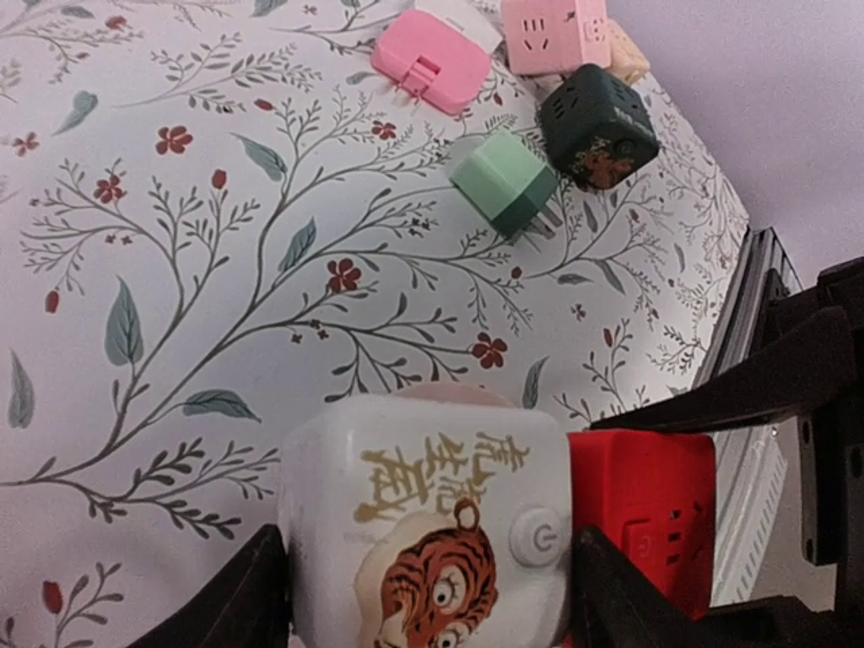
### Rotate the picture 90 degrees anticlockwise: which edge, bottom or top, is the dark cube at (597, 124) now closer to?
Top.

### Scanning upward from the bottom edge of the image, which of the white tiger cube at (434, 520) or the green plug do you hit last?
The green plug.

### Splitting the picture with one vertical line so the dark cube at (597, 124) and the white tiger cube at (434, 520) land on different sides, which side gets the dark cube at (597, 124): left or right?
Right.

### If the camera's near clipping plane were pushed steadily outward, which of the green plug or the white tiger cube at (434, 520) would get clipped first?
The white tiger cube.

